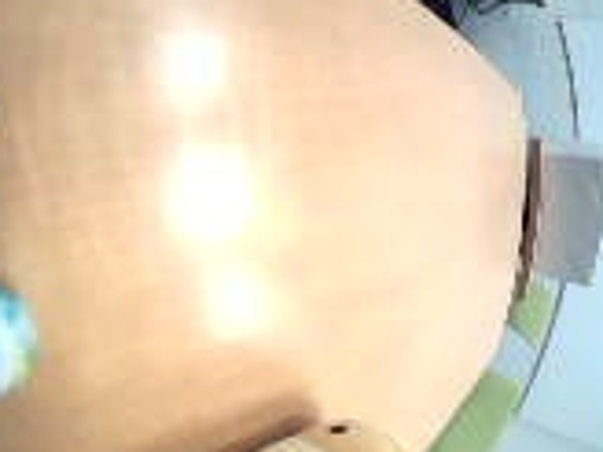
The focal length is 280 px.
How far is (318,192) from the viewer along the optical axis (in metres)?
0.07

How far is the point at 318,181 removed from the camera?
0.244 ft

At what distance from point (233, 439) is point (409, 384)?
11.9 centimetres

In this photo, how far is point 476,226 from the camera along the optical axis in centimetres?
16.9

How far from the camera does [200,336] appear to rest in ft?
0.19

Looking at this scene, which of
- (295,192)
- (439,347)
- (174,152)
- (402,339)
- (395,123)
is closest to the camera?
(174,152)

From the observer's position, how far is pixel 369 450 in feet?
0.22

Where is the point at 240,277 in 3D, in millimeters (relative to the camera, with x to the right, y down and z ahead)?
(-14, 12, 63)

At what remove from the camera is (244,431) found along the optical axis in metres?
0.07

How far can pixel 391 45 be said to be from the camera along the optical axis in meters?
0.09

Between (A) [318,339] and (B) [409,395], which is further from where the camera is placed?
(B) [409,395]

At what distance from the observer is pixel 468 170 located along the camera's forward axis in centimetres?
14.8

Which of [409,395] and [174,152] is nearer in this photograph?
[174,152]

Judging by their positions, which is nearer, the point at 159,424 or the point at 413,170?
the point at 159,424

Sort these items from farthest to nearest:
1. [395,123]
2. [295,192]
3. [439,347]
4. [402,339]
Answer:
1. [439,347]
2. [402,339]
3. [395,123]
4. [295,192]

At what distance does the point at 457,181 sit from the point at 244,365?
5.31 inches

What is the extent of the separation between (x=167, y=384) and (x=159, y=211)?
0.134ft

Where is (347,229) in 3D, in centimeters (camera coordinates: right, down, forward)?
(1.4, 0.1, 8.4)

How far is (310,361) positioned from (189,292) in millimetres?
50

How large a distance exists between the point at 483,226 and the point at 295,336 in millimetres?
170

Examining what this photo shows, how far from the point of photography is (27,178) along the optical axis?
0.03 m

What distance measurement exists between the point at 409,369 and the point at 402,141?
0.12 metres

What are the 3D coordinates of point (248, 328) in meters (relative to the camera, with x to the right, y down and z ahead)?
(-0.013, 0.026, 0.066)
